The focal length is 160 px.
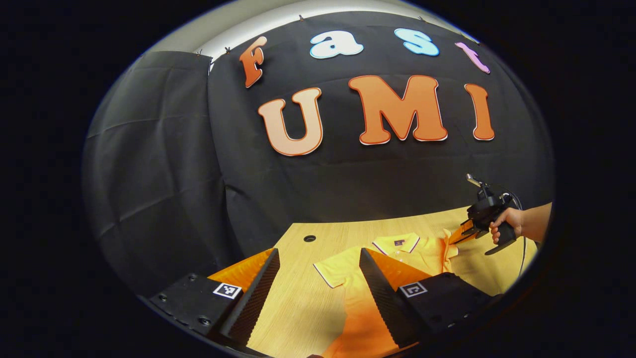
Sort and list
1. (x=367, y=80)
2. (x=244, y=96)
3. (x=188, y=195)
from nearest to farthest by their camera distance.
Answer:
(x=367, y=80) < (x=188, y=195) < (x=244, y=96)

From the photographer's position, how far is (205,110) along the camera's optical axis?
666 millimetres

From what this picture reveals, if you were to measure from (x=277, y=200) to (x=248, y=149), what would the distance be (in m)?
0.327

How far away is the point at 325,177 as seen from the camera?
27.41 inches

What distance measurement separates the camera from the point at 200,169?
0.631 m

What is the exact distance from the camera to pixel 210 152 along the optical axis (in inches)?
27.54

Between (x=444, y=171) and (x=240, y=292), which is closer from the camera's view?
(x=240, y=292)

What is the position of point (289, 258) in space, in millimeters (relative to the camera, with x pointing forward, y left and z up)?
(530, 106, -326)

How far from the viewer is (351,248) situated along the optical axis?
0.540 meters

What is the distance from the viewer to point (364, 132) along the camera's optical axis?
1.889 feet

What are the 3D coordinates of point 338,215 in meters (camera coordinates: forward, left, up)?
(0.750, -0.100, -0.184)

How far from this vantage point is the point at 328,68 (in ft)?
1.671

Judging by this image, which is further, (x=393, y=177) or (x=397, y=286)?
(x=393, y=177)

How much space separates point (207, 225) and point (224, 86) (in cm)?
87.8

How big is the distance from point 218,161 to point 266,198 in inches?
14.08

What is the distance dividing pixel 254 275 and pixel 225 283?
0.025m

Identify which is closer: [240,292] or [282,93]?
[240,292]

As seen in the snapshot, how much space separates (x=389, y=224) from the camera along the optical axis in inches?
25.12

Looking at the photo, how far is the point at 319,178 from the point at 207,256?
0.719 meters

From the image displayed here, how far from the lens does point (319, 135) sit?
633mm

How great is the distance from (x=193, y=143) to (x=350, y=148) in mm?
764

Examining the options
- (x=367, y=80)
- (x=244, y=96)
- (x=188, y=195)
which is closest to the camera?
(x=367, y=80)

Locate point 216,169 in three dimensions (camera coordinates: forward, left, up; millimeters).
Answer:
(721, 540, 75)
